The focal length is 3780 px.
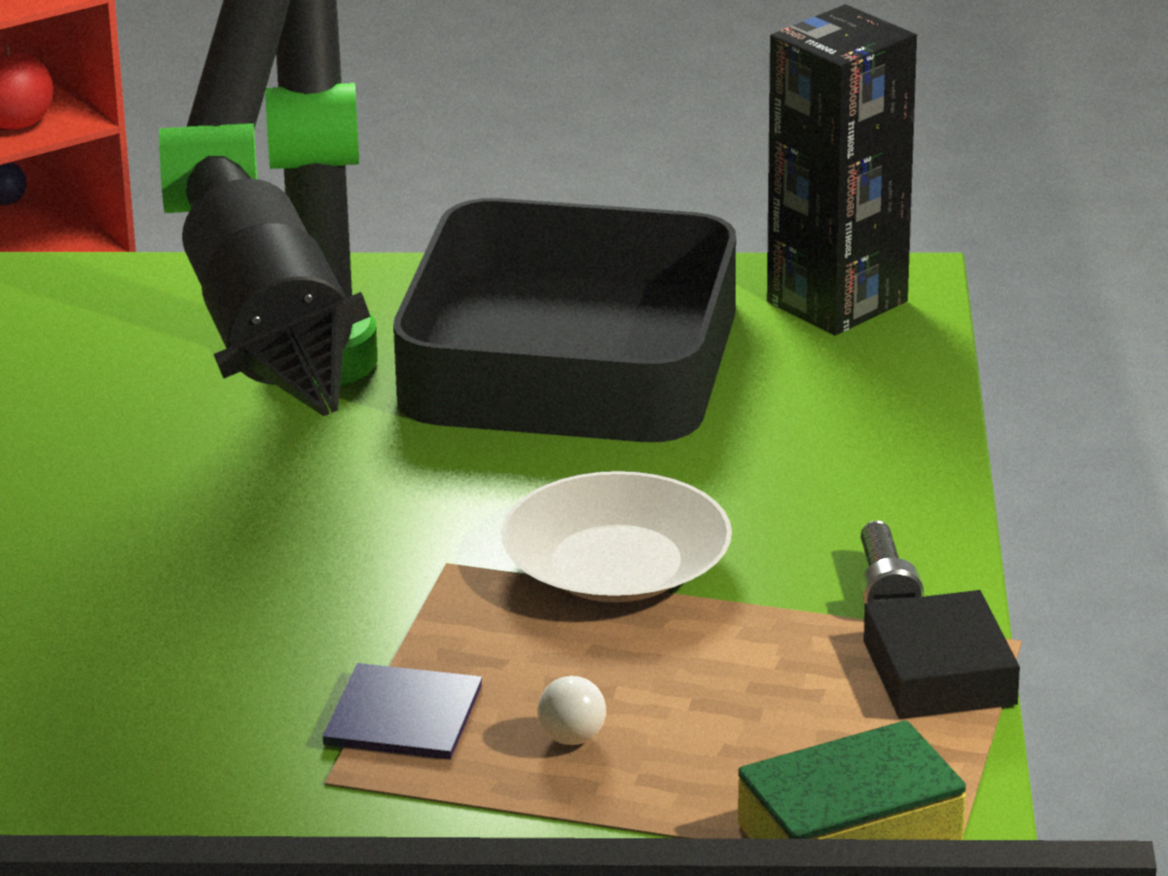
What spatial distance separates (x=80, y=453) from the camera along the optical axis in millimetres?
2545

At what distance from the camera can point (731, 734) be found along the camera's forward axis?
7.389 feet

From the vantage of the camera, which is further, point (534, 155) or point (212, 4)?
point (212, 4)

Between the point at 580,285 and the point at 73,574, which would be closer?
the point at 73,574

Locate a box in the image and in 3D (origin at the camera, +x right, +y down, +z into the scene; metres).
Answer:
(940, 654), at (0.214, 0.130, 2.269)

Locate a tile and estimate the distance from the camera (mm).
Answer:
(403, 711), 2266 mm

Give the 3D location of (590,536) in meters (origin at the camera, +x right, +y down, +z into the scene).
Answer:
(0.004, 0.064, 2.435)

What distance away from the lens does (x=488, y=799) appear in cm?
220.0

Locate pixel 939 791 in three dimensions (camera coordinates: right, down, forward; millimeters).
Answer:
(200, 199, 2132)

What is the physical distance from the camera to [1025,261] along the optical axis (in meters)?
4.084

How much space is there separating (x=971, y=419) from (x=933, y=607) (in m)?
0.283

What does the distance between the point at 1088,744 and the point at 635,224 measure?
2.771 feet

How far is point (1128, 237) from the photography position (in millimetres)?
4129

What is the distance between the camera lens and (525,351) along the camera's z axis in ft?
8.304

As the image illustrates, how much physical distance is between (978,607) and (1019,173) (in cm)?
200.7

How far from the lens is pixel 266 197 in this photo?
7.703 ft

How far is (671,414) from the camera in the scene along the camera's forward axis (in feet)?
8.325

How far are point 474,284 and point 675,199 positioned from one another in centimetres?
150.6

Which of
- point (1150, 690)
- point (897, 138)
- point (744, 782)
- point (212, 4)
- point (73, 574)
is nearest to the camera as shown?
point (744, 782)
